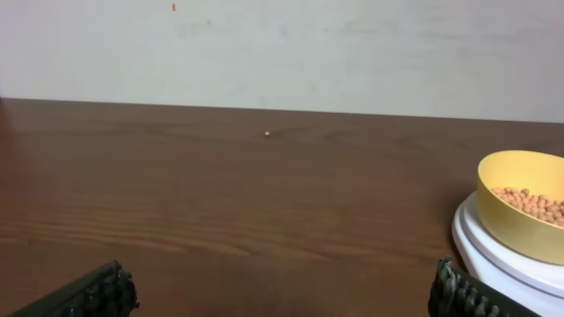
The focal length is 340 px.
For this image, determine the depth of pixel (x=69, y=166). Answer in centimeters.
43.3 cm.
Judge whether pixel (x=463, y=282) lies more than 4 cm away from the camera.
Yes.
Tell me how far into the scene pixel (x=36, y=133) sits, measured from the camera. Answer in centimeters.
50.4 cm.
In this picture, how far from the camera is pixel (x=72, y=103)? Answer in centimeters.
60.5 cm.
